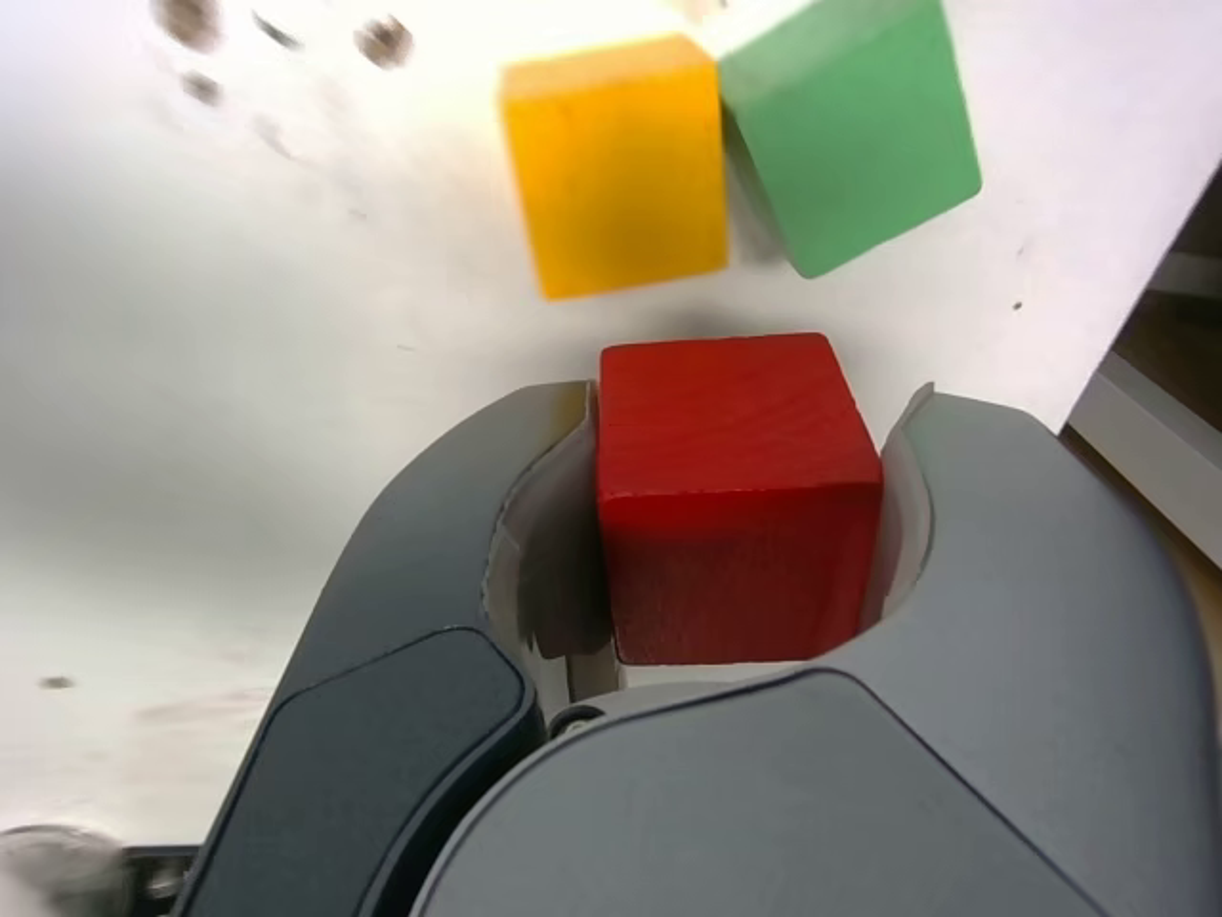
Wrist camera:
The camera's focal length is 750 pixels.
If the camera turned away from the green cube at 846,106 by mistake, from which edge of the view would the green cube at 846,106 leave, left or right? right
An instruction says 'move ___ from the green cube at 846,106 to reach the yellow cube at 613,128' in the camera's view. Which word would make it wrong, left or right? right
